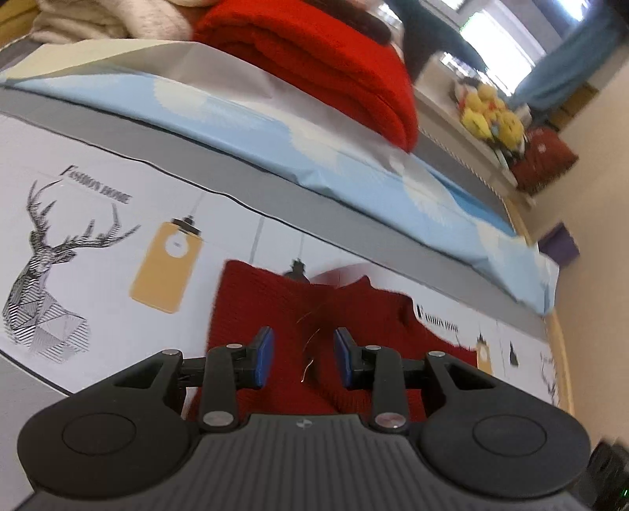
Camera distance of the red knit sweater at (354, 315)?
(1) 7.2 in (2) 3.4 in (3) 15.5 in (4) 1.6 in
(3)

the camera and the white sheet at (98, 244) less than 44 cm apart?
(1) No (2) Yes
(2)

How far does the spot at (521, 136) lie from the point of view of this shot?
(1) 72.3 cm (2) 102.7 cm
(2)

